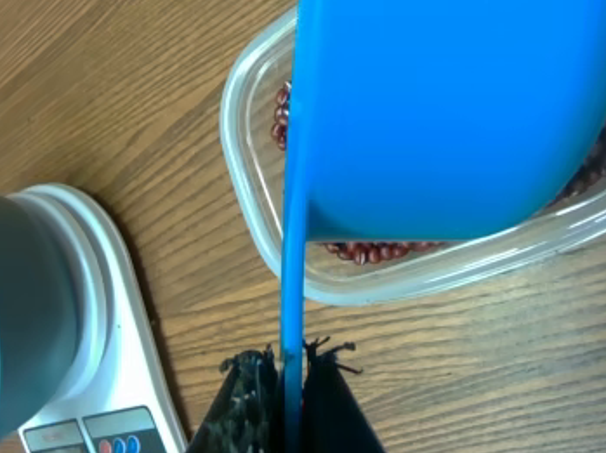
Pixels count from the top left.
(1) Along the tool's pointing axis, how far past the tip is the scale at <103, 438>, in centimeters?
Solution: 19.1 cm along the approach axis.
(2) Looking through the wrist camera, do I go up or down to face the scale at <103, 438> head-on?
Solution: Go down to aim at the scale at <103, 438>.
(3) Sideways distance, fingertips to the scale at <103, 438>, in centimeters?
Solution: 13.1 cm to the left, roughly.
